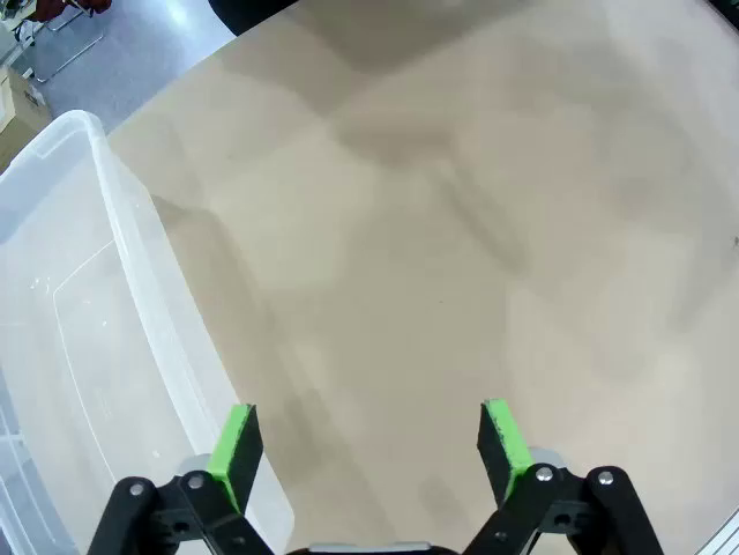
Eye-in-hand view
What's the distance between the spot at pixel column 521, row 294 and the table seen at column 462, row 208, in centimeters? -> 6.8 centimeters
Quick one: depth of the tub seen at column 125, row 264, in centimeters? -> 18.4 centimeters
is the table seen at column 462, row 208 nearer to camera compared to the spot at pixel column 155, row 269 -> no
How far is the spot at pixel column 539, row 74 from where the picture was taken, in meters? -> 0.281 meters
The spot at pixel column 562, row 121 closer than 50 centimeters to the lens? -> yes
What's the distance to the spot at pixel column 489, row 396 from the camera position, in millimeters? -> 247 millimeters
